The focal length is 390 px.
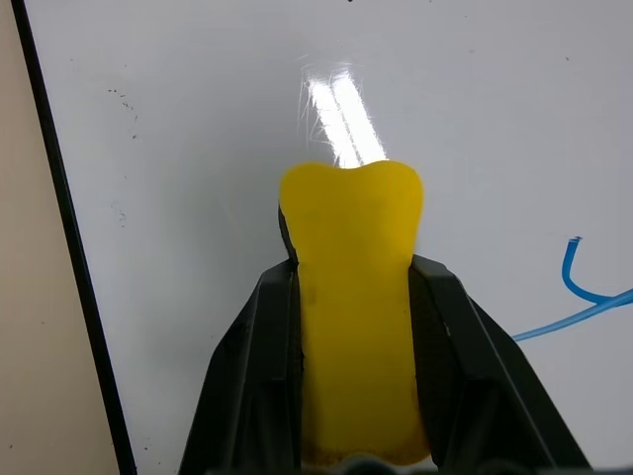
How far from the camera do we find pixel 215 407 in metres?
0.06

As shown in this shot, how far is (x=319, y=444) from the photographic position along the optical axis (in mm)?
76

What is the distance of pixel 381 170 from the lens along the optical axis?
0.09m

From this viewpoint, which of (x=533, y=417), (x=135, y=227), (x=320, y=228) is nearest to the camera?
(x=533, y=417)

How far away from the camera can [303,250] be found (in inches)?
3.38

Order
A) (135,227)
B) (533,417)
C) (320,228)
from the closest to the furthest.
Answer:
(533,417) → (320,228) → (135,227)

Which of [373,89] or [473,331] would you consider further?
[373,89]

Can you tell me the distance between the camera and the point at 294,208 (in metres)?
0.09

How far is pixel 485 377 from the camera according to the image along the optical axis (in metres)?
0.06

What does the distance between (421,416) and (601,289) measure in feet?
0.33

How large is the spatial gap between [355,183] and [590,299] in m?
0.10

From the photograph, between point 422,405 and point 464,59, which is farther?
point 464,59

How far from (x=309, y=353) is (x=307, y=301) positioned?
1.1 cm

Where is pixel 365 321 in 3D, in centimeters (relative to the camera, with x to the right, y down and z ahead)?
(1.1, 1.8, 8.2)

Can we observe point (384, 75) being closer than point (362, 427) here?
No

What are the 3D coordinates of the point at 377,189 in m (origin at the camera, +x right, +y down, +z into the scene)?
(0.015, -0.011, 0.091)

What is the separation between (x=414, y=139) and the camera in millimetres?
138

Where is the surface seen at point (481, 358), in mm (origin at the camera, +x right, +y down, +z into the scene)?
(27, 20, 63)

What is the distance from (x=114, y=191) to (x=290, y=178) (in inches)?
3.00

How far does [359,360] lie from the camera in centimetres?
7.9

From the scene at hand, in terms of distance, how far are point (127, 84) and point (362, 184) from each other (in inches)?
3.96

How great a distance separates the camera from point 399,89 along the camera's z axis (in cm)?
14.0

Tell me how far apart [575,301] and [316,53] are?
0.417 ft
